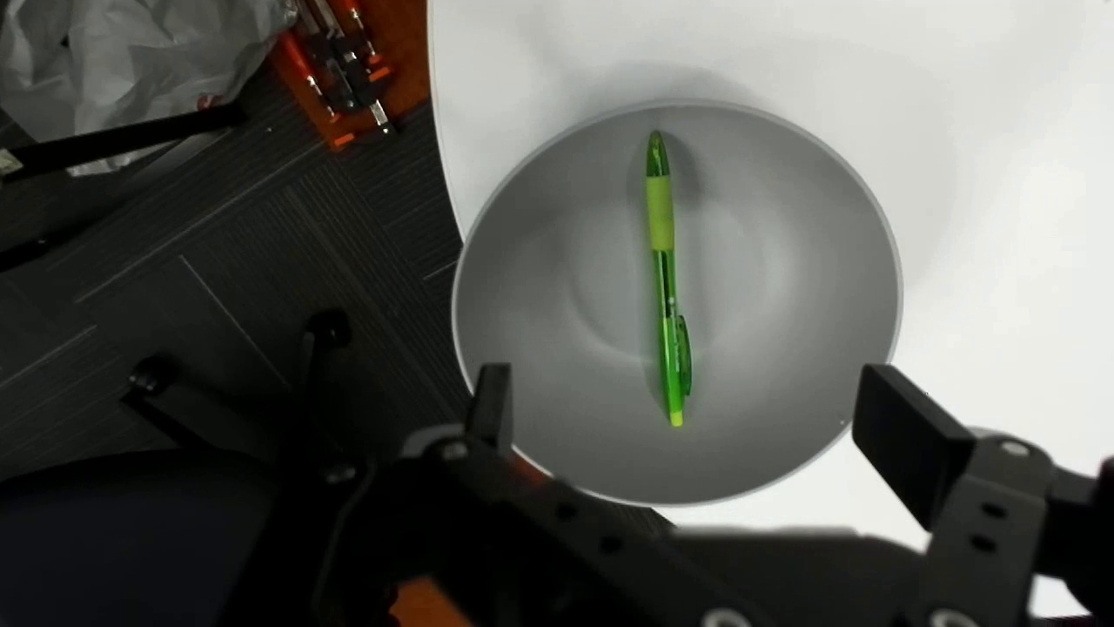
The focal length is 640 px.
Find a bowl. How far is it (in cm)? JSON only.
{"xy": [787, 253], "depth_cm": 28.7}
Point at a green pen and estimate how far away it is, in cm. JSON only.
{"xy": [674, 360], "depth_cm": 30.0}
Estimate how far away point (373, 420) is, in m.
1.191
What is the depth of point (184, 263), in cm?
109.8
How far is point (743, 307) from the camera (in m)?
0.305
